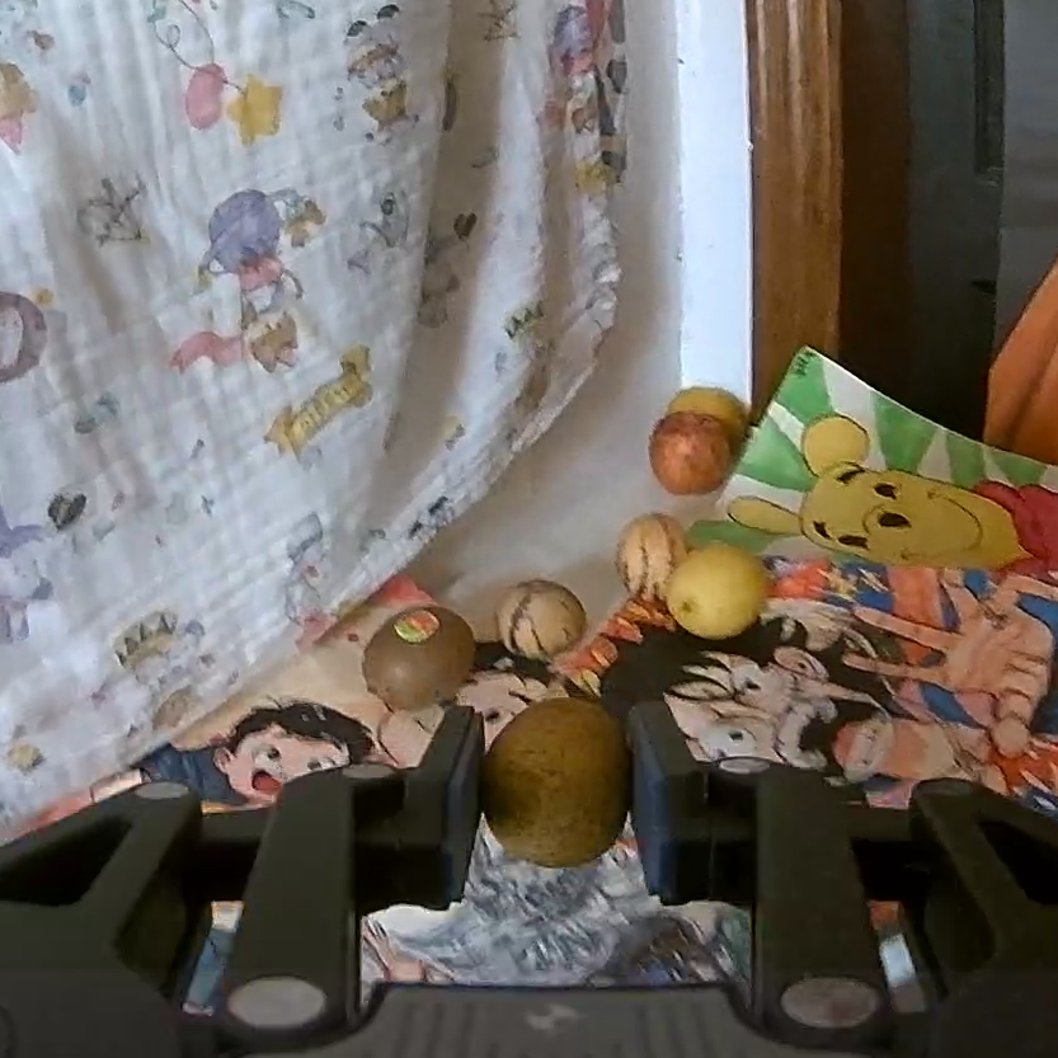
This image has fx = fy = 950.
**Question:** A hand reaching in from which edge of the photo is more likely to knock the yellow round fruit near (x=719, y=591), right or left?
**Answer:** right

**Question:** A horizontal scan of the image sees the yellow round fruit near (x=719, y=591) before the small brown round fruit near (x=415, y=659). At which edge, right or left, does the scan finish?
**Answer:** left

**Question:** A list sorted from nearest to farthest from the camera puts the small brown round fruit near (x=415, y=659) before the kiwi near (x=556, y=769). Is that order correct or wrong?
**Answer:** wrong

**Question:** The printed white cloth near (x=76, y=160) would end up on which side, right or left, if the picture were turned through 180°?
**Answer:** right

